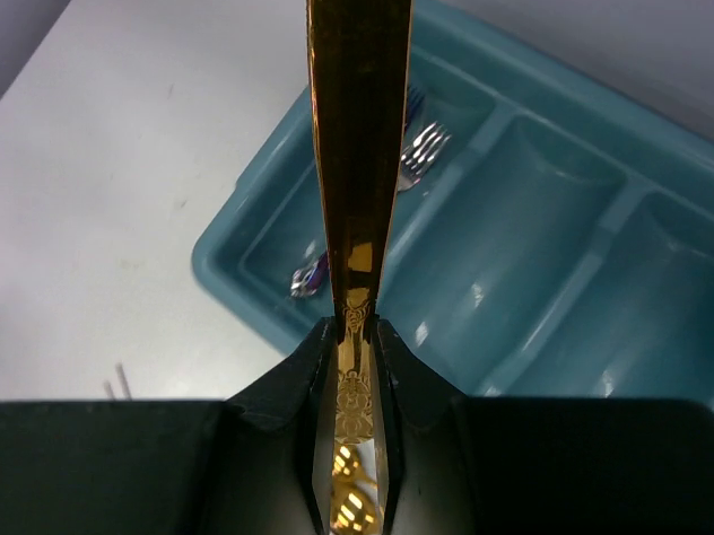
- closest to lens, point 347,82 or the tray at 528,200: point 347,82
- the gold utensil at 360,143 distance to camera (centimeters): 9.1
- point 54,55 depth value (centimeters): 52.4
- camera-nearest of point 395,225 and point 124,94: point 395,225
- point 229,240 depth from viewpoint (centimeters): 36.1
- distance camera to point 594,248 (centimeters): 32.9
